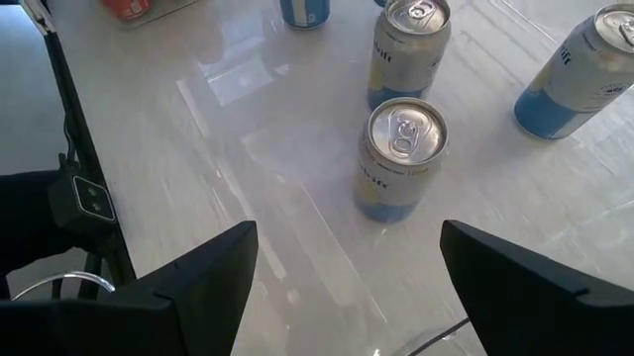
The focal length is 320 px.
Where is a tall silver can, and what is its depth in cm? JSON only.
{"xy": [412, 28], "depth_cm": 26.2}
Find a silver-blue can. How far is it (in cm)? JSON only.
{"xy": [313, 15], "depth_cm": 40.7}
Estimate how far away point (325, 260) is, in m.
0.312
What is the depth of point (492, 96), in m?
0.376
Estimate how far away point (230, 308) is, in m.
0.083
